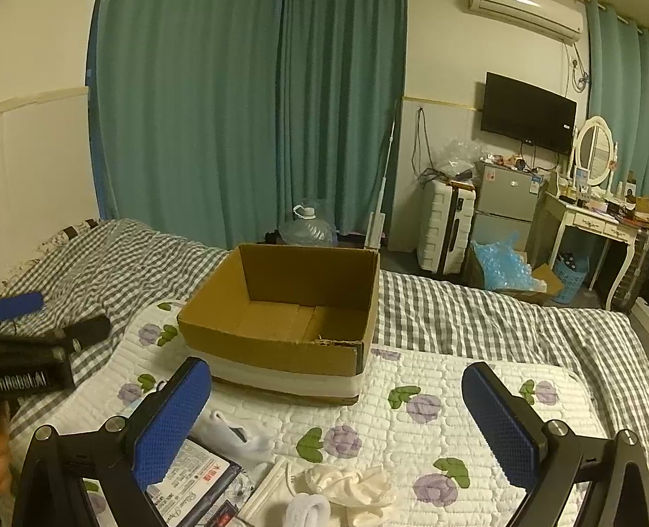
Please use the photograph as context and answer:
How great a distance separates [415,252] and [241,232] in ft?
4.144

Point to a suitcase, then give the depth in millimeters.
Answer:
[445,224], 1684 millimeters

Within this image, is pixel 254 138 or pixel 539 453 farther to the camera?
pixel 254 138

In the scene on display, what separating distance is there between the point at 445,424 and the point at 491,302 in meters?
0.304

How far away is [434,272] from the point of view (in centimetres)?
184.6

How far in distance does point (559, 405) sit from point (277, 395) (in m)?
0.400

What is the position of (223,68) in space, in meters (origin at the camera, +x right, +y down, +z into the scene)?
(-0.567, -1.075, 1.338)

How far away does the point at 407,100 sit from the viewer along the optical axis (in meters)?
1.803

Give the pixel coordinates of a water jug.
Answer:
(306,229)

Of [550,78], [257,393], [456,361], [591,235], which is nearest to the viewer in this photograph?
[257,393]

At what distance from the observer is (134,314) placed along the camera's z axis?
455mm

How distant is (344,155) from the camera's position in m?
2.119

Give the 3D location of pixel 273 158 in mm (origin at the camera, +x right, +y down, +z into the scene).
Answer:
(-386, -787, 2149)

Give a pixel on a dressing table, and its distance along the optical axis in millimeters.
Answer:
[592, 224], 1332 millimeters

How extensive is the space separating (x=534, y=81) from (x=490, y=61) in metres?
0.342

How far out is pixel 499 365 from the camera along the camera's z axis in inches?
14.66

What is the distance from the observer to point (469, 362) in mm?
385

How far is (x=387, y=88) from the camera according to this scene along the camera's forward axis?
1866mm

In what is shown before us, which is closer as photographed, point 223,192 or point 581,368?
point 581,368

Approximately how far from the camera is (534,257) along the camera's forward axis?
1.793 meters
